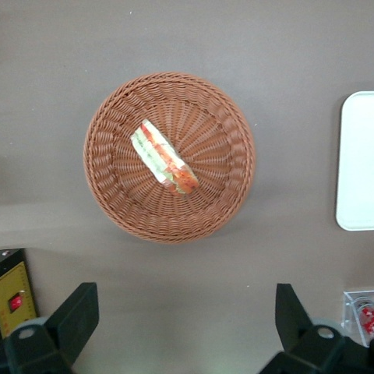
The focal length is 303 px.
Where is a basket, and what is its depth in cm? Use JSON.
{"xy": [116, 202], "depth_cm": 54.9}
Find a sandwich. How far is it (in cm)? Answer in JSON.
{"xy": [164, 157], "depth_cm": 47.2}
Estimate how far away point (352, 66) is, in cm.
54.3
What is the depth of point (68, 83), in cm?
53.7
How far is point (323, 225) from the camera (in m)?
0.60
